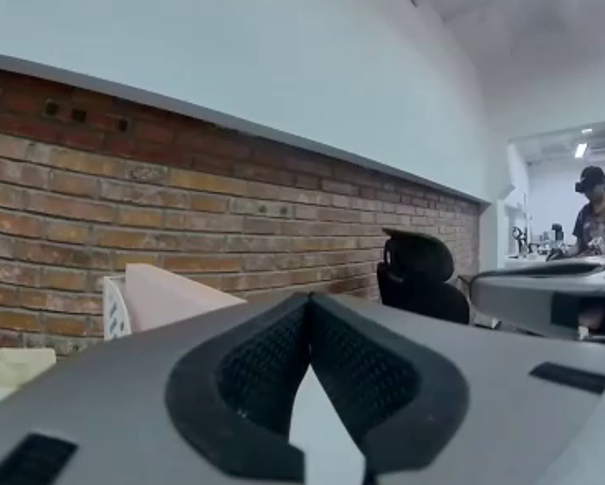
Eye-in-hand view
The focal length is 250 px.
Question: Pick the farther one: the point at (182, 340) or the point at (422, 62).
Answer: The point at (422, 62) is the more distant one.

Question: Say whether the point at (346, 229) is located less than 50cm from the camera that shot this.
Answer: No

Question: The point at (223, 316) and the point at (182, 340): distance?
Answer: Around 2.2cm.

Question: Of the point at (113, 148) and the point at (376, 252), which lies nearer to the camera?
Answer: The point at (113, 148) is nearer.

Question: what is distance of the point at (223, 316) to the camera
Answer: Close to 9.8cm.

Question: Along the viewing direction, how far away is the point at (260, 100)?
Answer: Maybe 60.0cm.

